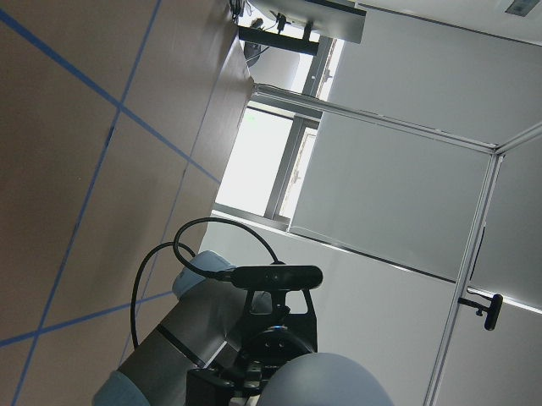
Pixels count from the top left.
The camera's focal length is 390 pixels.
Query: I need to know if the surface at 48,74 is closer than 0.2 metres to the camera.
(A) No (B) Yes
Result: (A)
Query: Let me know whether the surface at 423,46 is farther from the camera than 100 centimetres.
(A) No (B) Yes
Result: (B)
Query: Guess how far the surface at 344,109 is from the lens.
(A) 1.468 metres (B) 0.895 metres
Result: (A)
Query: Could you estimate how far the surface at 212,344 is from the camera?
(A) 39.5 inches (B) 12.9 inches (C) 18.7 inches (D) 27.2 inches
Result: (C)
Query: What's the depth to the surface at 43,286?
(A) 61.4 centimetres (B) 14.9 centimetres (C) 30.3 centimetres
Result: (A)
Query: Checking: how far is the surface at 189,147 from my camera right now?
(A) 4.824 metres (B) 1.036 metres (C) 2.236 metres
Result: (B)
